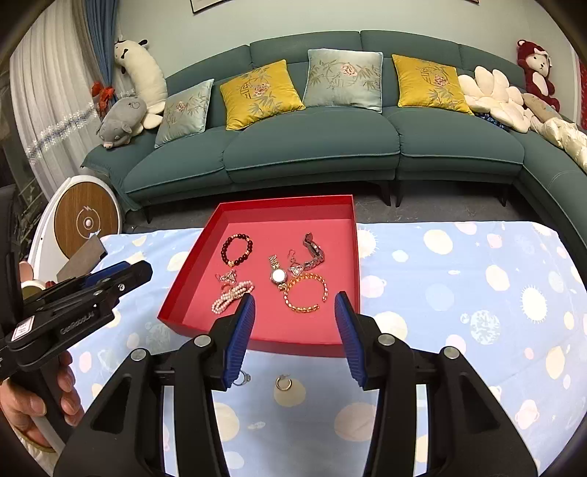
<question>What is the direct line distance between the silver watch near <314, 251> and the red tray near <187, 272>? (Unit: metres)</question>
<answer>About 0.19 m.</answer>
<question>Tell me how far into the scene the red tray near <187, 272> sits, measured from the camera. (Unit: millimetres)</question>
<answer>Somewhere near 304 mm.</answer>
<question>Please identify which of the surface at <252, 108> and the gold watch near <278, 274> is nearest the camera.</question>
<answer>Should be the gold watch near <278, 274>.</answer>
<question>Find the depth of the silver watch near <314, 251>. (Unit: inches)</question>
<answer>Around 13 in.</answer>
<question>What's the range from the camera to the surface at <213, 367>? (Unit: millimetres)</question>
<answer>It's about 63 mm away.</answer>
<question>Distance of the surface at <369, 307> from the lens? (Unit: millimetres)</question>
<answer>It's about 258 mm away.</answer>
